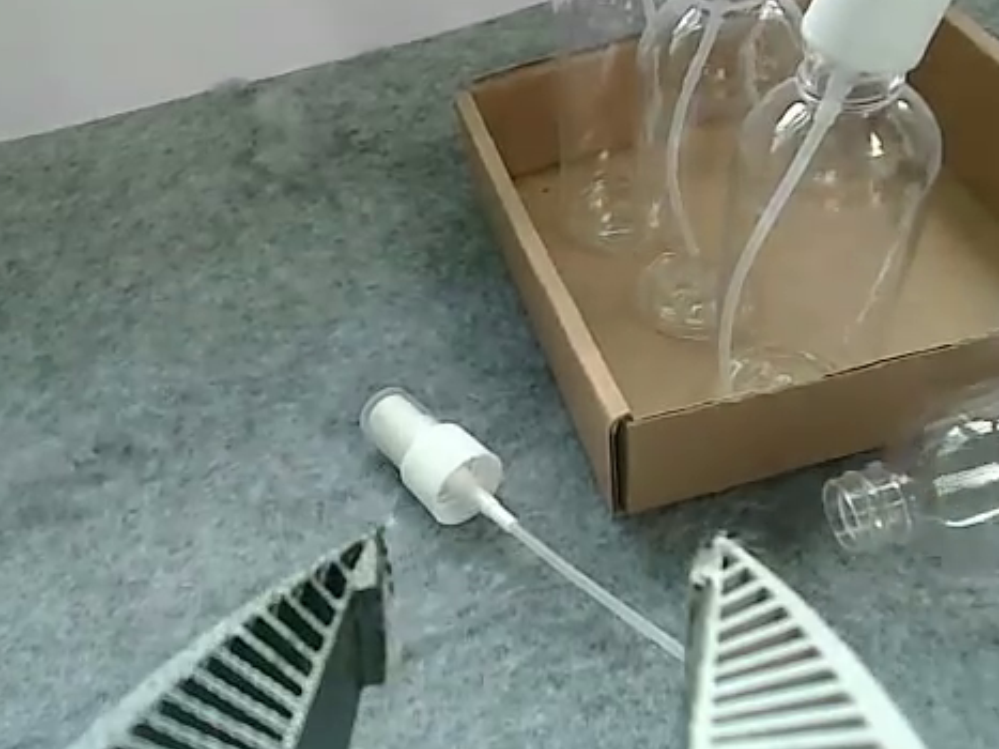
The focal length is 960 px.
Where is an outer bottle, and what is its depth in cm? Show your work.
Location: (997, 463)
Opposite edges: (950, 416), (980, 545)
Size in the image = √((980 − 950)² + (545 − 416)²) = 132 px
Physical size ≈ 3.3 cm
Depth = focal length × physical size ÷ size in the image = 960 × 3.3 ÷ 132 = 24.0 cm
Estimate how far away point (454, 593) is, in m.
0.248
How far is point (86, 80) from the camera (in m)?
0.419
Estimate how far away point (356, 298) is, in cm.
32.5
